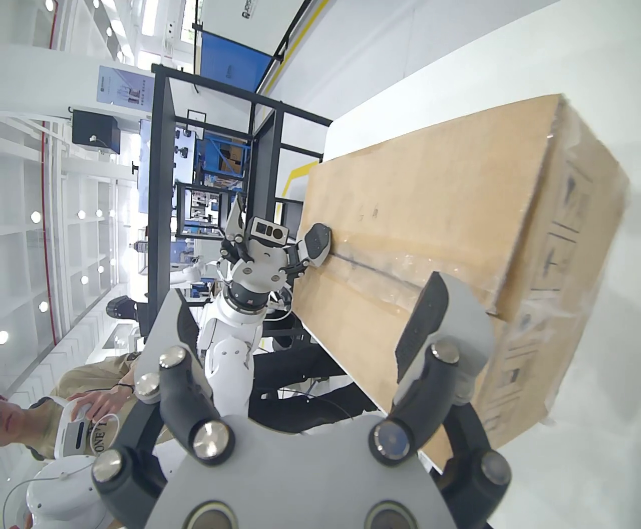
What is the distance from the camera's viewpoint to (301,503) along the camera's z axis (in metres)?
0.046

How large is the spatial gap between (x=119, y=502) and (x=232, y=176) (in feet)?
9.550

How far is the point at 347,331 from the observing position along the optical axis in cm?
26.7

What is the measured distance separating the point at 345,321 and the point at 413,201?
0.149 meters

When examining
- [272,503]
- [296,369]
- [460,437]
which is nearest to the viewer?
[272,503]

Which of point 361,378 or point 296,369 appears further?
point 296,369

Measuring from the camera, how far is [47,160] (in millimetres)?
3290

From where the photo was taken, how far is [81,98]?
2.296 meters

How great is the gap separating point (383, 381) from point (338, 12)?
88.90 inches

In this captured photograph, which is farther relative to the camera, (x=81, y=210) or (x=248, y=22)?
(x=81, y=210)

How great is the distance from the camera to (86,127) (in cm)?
235.1

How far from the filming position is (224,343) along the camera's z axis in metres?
0.380

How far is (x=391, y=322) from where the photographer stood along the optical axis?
206 millimetres

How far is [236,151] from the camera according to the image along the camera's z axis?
2.734 m

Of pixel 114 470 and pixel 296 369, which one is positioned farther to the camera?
pixel 296 369

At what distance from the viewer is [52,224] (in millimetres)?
3565

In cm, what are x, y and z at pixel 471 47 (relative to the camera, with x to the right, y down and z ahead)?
(21.6, -28.5, 30.2)

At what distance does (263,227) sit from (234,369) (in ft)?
0.769

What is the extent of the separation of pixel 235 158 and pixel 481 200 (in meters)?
2.982

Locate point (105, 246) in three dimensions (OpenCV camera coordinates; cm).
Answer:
(-392.7, -20.3, 447.5)

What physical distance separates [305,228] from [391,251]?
0.191 m

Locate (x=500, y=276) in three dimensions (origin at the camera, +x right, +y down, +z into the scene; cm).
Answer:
(10.3, 1.1, 12.8)

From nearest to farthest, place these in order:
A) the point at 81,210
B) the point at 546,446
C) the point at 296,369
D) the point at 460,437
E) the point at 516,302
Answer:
the point at 460,437, the point at 516,302, the point at 546,446, the point at 296,369, the point at 81,210
